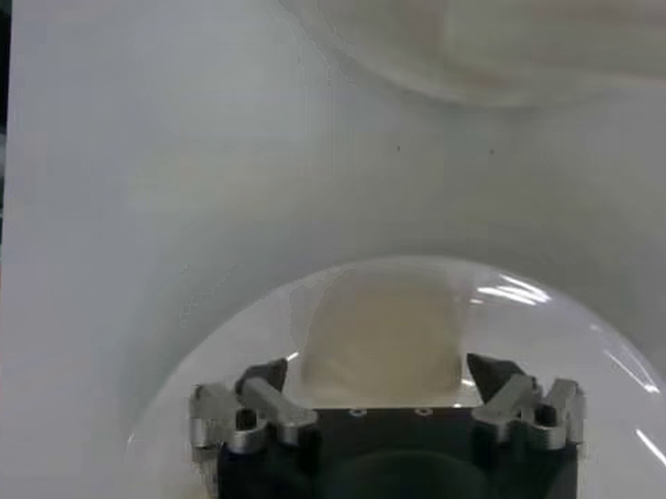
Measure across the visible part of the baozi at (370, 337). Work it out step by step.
Real size ≈ 7.9 cm
Opposite edges: (308, 337), (461, 337)
Apparent size = 461 - 308 = 153 px
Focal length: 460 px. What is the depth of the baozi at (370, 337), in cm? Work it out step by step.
Distance = focal length × real size / apparent size = 460 × 7.9 / 153 = 23.8 cm
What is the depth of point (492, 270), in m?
0.226
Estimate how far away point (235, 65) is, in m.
0.253
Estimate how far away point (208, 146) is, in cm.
25.3
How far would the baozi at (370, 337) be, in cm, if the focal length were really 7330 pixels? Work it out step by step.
Distance = focal length × real size / apparent size = 7330 × 7.9 / 153 = 378.5 cm
